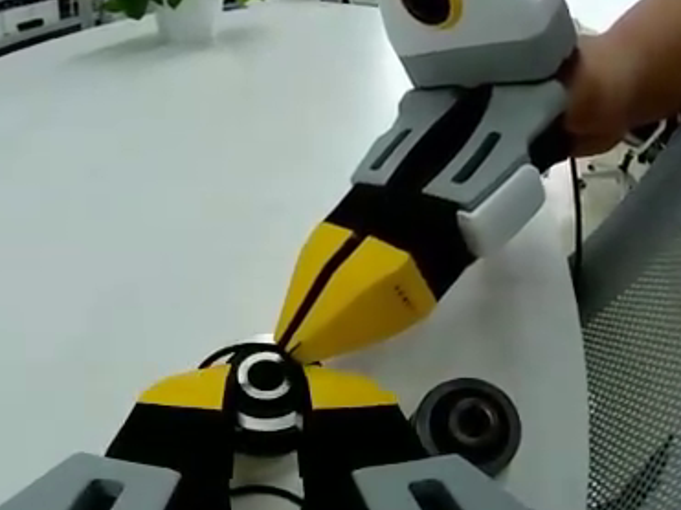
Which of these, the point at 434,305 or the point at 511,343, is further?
the point at 511,343

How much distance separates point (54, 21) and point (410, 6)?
2.697m

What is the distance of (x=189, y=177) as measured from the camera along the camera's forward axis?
257 mm

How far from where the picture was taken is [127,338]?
0.151 metres

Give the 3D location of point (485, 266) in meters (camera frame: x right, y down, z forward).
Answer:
(0.084, 0.009, 0.216)

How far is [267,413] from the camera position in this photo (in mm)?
119

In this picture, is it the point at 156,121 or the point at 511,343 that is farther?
the point at 156,121

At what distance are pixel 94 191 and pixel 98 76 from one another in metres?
0.365

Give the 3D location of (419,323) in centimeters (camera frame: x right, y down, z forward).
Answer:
(3.8, 3.3, 18.1)

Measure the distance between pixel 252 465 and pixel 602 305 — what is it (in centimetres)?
21.7

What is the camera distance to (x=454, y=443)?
11.8 centimetres

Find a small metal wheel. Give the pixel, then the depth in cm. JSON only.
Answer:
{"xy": [265, 380], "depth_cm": 12.9}

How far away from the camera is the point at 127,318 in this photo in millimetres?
159

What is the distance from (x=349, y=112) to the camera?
37.6cm

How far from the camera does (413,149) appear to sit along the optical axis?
0.482ft

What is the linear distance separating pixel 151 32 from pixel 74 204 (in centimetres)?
79.2

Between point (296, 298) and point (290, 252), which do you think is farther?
point (290, 252)

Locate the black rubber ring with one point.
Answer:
(221,360)

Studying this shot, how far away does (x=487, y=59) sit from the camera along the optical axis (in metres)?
0.122
